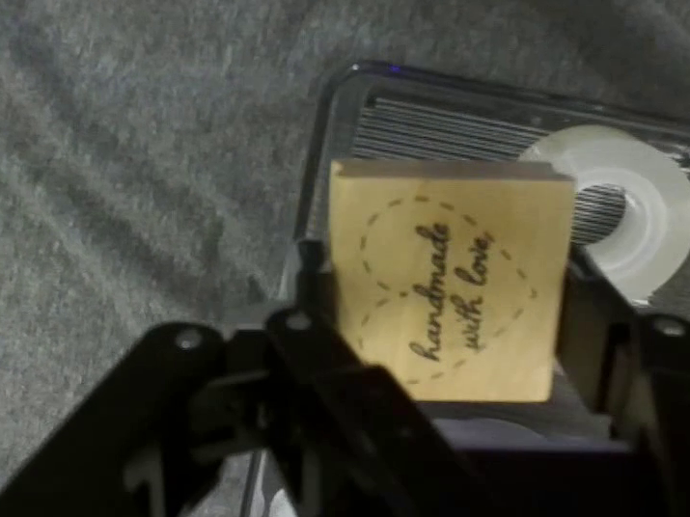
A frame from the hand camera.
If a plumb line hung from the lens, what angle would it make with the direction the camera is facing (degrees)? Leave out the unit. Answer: 22
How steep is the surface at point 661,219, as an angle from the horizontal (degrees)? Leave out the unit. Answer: 1
